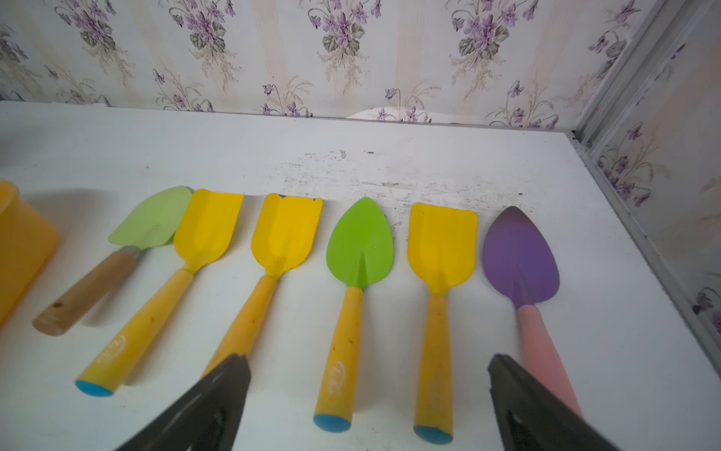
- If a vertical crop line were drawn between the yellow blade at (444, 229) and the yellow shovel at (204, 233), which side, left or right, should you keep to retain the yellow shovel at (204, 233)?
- Left
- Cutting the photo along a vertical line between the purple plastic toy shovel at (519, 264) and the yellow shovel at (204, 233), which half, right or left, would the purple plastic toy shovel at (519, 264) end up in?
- Right
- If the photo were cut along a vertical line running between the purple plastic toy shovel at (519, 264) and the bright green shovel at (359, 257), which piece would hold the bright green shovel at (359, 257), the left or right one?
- Left
